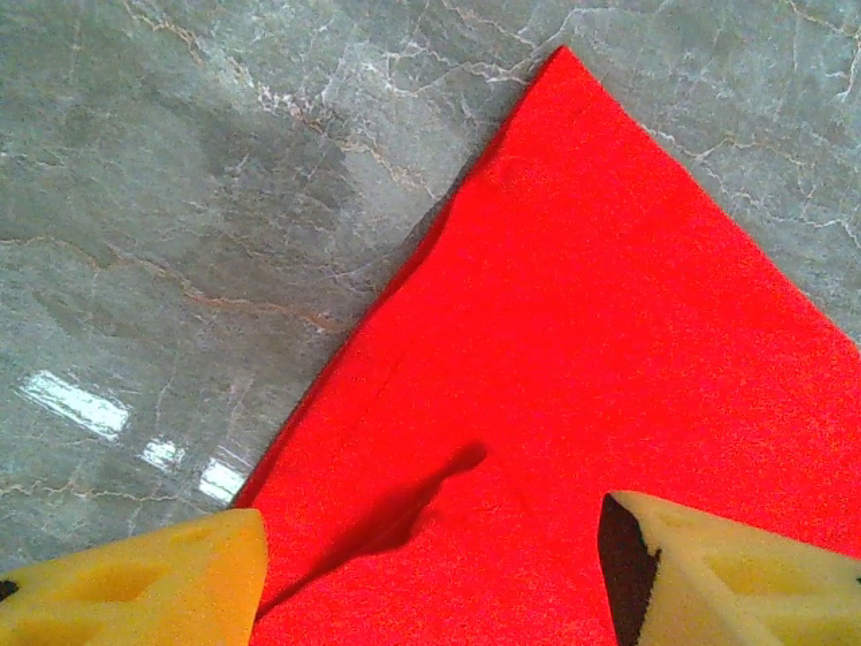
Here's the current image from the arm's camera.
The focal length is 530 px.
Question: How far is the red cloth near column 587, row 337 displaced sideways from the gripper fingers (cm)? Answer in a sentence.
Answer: I need to move sideways to line up with the red cloth, and the move is 4.3 cm to the right.

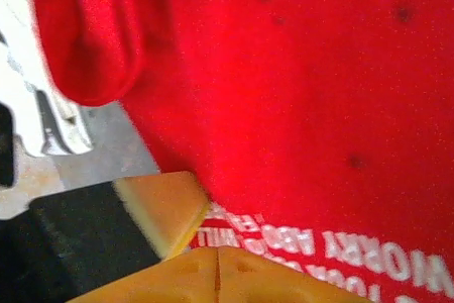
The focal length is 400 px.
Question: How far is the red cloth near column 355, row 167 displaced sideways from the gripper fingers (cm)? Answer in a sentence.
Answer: I need to move sideways to line up with the red cloth, and the move is 3.4 cm to the right.

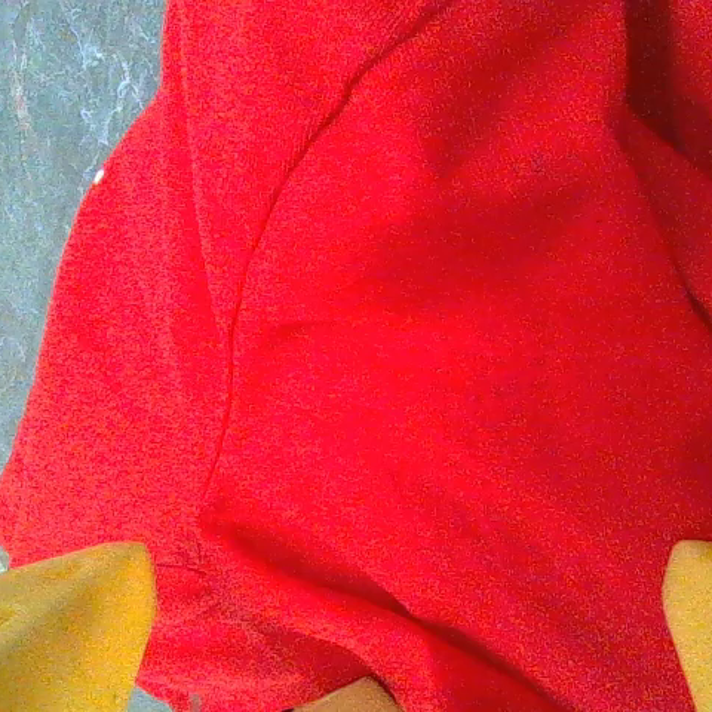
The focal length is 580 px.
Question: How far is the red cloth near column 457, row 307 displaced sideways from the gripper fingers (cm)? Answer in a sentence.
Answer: I need to move sideways to line up with the red cloth, and the move is 0.9 cm to the right.

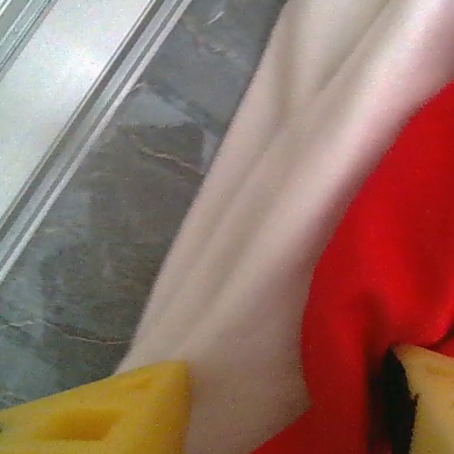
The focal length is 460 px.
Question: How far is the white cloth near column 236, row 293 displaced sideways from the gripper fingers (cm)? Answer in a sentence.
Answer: I need to move sideways to line up with the white cloth near column 236, row 293, and the move is 1.0 cm to the left.

